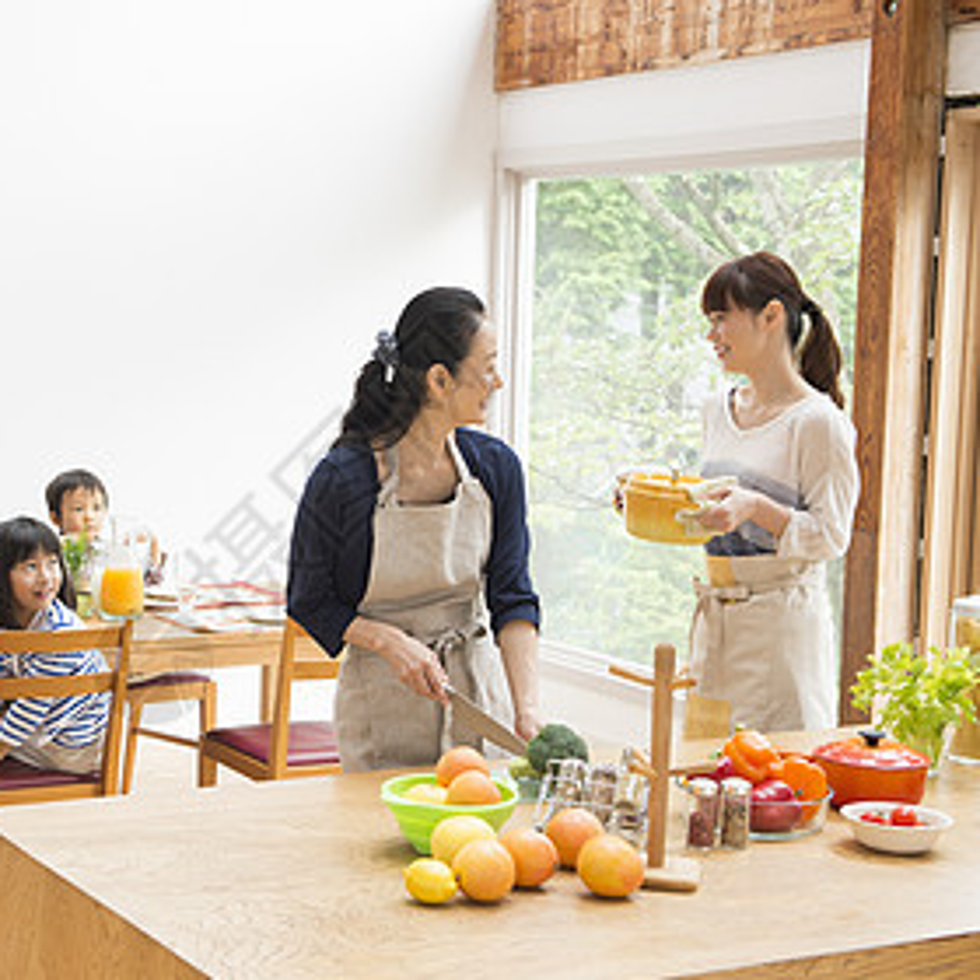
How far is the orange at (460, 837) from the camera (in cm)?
232.8
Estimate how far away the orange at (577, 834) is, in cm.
239.6
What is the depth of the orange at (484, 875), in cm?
224.0
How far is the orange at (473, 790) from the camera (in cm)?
246.3
